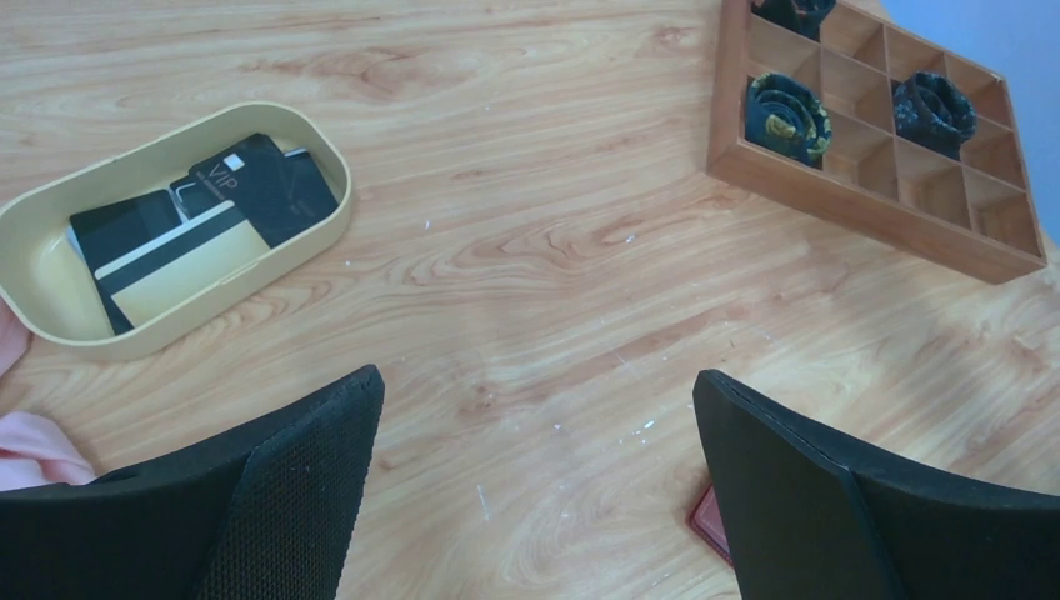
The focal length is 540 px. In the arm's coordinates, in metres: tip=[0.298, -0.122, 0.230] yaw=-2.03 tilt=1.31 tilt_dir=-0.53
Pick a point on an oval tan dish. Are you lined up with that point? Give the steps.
Oval tan dish: at (49, 294)
Going straight down, the gripper lands at: (449, 470)
Error right in the picture: about -0.238 m
Error up in the picture: about 0.082 m
Picture right, in the arm's axes = (cos(yaw), sin(yaw)) = (cos(-2.03), sin(-2.03)) = (-0.443, -0.896)
Picture up, in the arm's axes = (-sin(yaw), cos(yaw)) = (0.896, -0.443)
Move = error right * picture right + error up * picture up = -0.238 * (-0.443, -0.896) + 0.082 * (0.896, -0.443) = (0.179, 0.177) m
Target = tip + move = (0.298, -0.122) + (0.179, 0.177) = (0.477, 0.055) m
Distance to move = sqrt(0.179^2 + 0.177^2) = 0.252 m
Lined up (within 0.02 m)? 0.252 >= 0.02, so no
